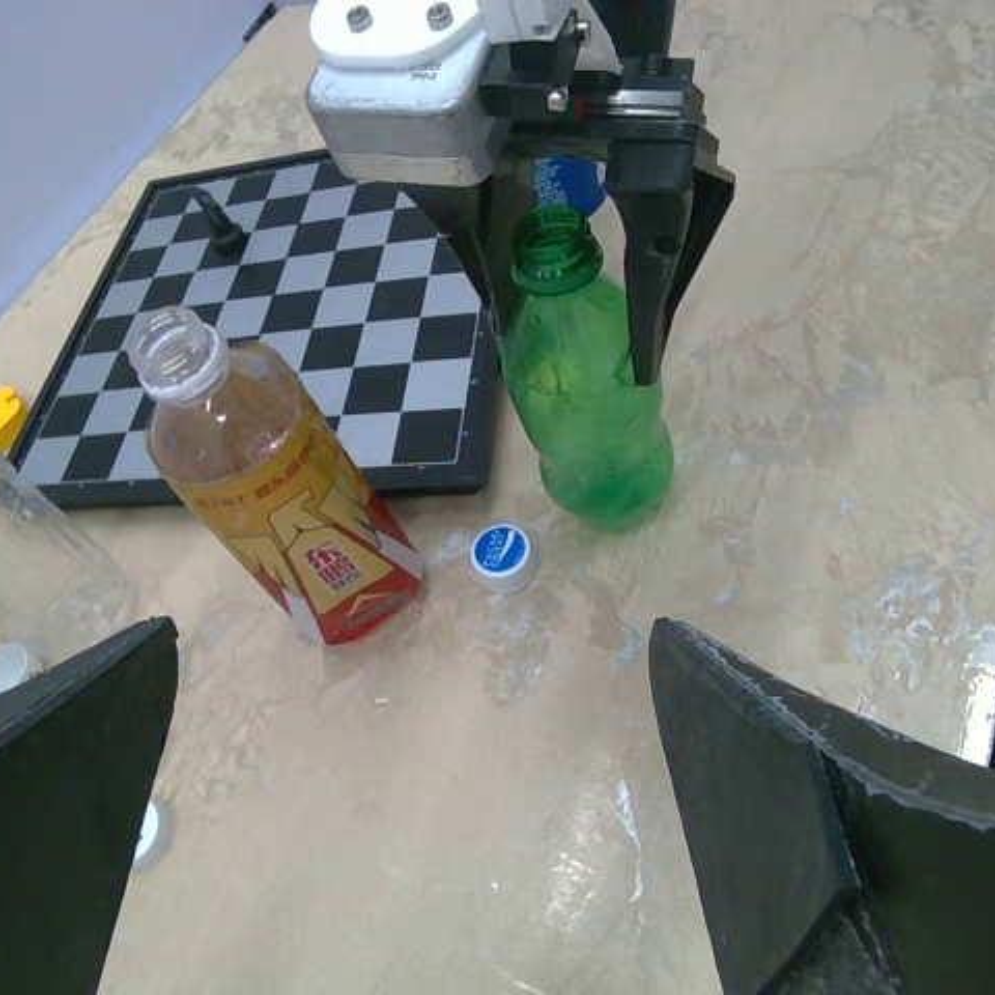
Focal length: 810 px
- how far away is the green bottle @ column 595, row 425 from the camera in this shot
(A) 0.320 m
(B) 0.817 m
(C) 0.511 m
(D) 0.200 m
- (A)
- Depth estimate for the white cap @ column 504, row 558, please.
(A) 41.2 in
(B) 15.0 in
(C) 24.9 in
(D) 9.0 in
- (B)
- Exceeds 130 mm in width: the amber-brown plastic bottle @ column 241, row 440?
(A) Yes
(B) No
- (B)
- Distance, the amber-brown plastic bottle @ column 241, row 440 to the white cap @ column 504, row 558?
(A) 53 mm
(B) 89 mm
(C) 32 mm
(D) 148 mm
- (D)
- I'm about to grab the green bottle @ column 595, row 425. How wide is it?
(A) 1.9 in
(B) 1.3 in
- (A)
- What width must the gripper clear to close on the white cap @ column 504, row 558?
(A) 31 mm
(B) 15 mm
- (A)
